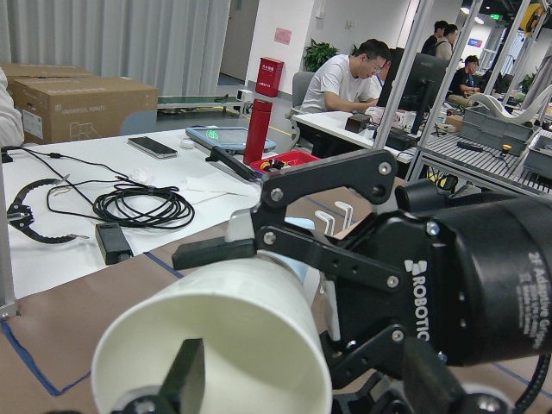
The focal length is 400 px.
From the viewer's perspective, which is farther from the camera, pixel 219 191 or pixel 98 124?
pixel 98 124

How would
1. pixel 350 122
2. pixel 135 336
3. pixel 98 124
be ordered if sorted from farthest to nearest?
pixel 98 124 → pixel 350 122 → pixel 135 336

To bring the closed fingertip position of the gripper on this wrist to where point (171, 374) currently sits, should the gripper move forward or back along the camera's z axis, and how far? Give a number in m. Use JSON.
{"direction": "back", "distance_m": 0.038}

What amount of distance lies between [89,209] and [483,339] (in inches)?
35.71

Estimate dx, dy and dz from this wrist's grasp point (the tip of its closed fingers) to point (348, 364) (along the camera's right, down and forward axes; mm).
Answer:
(19, 12, 18)

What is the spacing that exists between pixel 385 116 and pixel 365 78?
4.840 feet

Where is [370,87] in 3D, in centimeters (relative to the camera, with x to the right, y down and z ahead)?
(63.2, -83.1, 274.3)

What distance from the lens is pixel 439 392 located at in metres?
0.118

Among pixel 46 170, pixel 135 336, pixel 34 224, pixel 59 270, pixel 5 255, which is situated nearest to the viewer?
pixel 135 336

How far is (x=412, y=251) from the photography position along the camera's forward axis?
0.586ft

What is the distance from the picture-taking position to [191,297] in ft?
0.505

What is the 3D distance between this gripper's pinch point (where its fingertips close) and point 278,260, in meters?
0.053

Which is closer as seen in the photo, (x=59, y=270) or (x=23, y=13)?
(x=59, y=270)

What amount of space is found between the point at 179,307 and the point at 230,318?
0.021 meters

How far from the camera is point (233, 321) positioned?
0.533 feet

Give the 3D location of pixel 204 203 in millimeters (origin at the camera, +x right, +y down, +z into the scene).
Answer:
(-193, -13, 1054)

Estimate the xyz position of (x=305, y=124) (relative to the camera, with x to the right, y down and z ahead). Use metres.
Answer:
(0.164, -0.501, 2.380)

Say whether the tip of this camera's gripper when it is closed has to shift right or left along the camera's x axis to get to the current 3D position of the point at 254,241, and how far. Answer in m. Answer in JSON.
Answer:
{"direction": "left", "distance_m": 0.023}

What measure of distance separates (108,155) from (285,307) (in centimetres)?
119.5

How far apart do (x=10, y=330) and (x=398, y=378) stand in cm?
48.2

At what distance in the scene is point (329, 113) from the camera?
2457mm

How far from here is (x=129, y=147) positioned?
1.283 meters

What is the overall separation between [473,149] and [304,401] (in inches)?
83.70

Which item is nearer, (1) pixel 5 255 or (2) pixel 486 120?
(1) pixel 5 255

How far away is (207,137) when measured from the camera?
4.712ft

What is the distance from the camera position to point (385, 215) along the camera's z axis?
0.594ft

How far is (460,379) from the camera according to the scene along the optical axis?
0.580 meters
